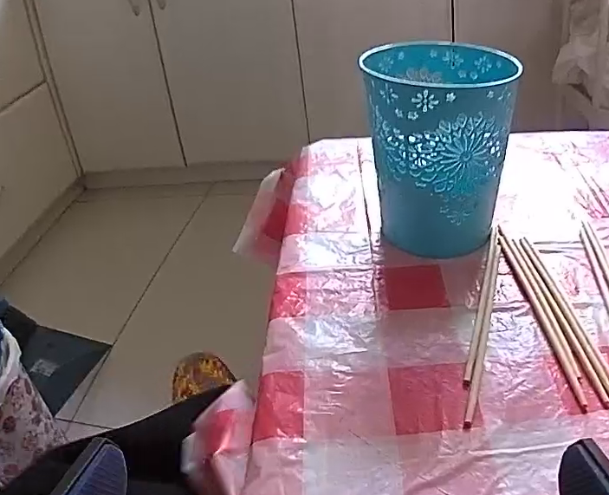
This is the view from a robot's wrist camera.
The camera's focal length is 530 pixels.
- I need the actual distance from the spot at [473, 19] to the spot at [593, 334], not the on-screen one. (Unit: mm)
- Approximately 985 mm.
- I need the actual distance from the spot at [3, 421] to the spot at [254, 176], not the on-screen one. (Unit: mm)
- Approximately 1014 mm.
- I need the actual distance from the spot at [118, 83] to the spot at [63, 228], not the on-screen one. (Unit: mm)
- Approximately 452 mm.
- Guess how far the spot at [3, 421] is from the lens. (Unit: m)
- Estimated at 0.640 m.
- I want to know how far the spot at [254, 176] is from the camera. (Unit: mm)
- Maybe 1508 mm.
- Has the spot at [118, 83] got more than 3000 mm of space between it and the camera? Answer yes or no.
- No.
